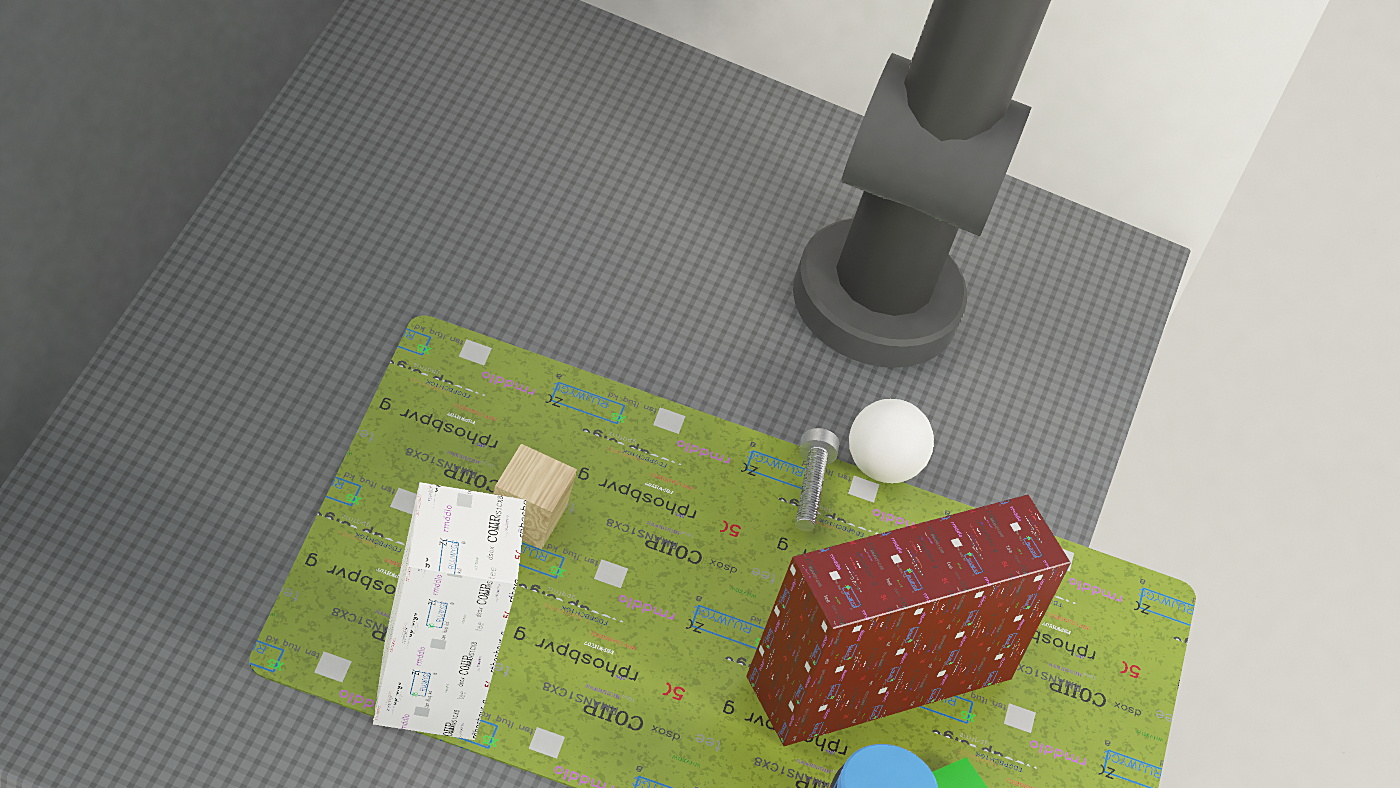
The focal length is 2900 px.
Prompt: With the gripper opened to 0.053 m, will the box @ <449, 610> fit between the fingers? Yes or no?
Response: No.

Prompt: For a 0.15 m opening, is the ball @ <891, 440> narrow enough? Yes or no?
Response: Yes.

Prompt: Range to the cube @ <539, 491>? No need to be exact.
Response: 2.2 m.

